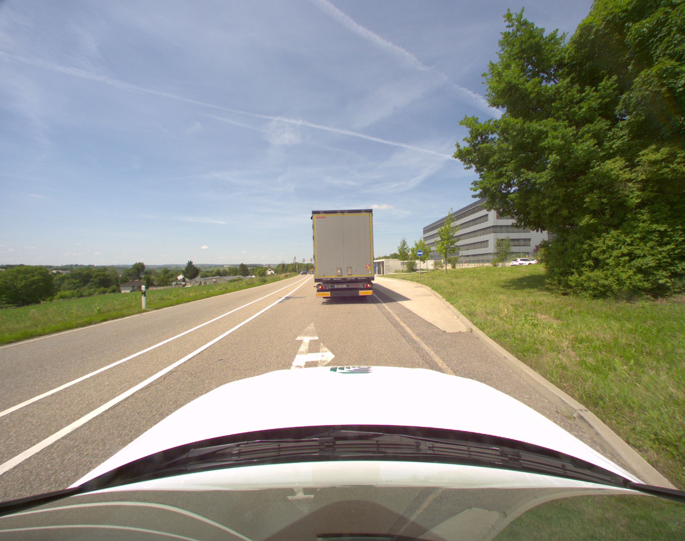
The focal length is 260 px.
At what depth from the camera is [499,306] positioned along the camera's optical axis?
23.0 feet

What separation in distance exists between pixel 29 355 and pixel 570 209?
1477cm

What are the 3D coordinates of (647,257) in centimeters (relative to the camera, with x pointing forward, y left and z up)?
(706, -828, 30)

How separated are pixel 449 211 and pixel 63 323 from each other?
86.3 ft

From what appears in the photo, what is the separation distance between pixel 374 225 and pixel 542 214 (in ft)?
19.4

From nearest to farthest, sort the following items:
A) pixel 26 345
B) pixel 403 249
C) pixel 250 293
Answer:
pixel 26 345 < pixel 250 293 < pixel 403 249

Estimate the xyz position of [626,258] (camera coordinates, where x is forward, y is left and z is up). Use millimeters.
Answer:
(7607, -8302, 299)

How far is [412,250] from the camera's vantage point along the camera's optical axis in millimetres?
34937

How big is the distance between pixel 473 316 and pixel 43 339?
447 inches

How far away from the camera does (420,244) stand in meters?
35.5

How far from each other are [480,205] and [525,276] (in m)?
5.58

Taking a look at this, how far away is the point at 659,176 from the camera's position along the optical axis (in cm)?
671

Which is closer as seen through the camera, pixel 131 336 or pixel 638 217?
pixel 131 336

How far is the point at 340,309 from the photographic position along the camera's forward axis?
944 cm

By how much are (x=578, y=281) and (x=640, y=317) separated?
317 centimetres

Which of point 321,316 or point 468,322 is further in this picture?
point 321,316

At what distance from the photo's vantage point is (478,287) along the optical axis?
1289 centimetres

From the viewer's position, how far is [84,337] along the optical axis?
268 inches

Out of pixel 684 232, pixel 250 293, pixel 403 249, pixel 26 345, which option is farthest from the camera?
pixel 403 249

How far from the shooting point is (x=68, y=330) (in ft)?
25.2

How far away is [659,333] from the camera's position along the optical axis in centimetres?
446

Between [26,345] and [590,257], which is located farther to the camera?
[590,257]

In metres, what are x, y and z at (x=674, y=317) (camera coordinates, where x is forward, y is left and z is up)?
(5.40, -6.88, -1.00)
